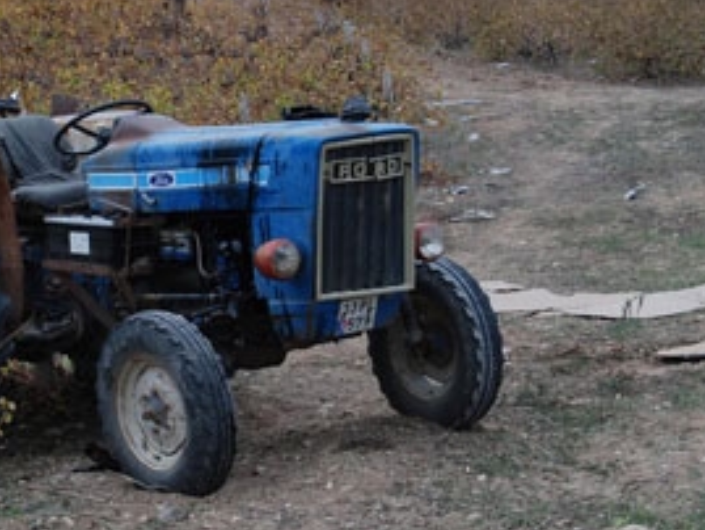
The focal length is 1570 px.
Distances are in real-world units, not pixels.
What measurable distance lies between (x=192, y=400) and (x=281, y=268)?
603 mm

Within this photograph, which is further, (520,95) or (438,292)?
(520,95)

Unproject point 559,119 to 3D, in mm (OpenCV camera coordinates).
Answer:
(2130, -1506, 16483)

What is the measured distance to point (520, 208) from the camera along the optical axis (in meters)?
12.6

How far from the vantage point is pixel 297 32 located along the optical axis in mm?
20523

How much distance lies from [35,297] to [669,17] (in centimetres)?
1558

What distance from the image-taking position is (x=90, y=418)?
22.5ft

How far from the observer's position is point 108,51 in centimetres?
1812

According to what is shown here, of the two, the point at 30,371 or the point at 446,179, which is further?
the point at 446,179

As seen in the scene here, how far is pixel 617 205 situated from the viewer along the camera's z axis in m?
12.3

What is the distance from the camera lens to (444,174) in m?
13.9

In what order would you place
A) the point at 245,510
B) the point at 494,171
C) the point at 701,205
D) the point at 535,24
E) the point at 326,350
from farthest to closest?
the point at 535,24, the point at 494,171, the point at 701,205, the point at 326,350, the point at 245,510

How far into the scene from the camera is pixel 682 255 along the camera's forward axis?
1033 cm

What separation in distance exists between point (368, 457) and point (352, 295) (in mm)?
640

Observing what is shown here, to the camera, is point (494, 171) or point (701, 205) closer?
point (701, 205)

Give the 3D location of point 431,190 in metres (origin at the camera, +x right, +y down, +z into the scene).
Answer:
(0.66, -0.63, 13.44)

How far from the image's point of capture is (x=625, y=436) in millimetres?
6261

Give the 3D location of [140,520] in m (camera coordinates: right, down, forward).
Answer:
(-0.73, 0.89, 5.41)

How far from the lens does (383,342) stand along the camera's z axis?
652 cm

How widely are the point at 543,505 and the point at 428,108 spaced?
1119 cm

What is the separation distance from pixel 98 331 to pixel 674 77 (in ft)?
46.9

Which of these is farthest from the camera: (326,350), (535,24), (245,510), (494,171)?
(535,24)

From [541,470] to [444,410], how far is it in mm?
587
